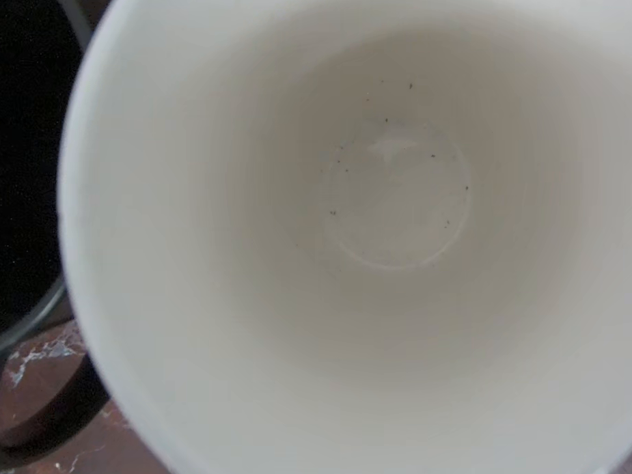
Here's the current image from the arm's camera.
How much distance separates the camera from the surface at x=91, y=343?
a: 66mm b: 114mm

a

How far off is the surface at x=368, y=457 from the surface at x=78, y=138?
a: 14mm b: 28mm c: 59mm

c

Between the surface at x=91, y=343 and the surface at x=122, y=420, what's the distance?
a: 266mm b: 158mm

b

